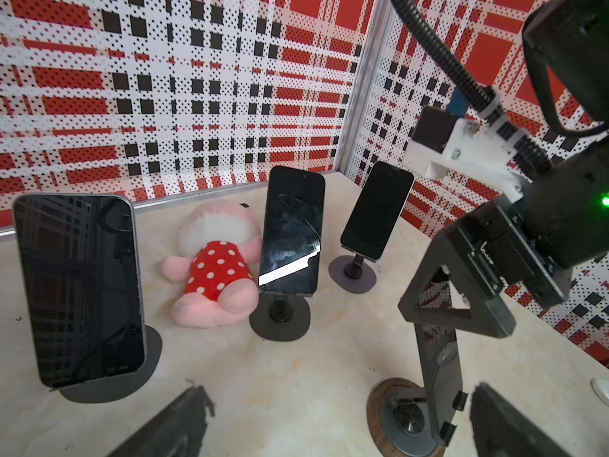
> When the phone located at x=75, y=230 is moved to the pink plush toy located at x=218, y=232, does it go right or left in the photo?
right
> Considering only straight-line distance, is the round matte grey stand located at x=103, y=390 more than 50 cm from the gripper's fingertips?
no
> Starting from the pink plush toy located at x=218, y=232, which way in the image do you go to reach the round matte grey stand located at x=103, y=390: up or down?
down
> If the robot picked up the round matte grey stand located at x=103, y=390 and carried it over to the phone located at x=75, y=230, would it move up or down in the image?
up
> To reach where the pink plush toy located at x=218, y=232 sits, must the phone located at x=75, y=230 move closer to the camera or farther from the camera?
farther
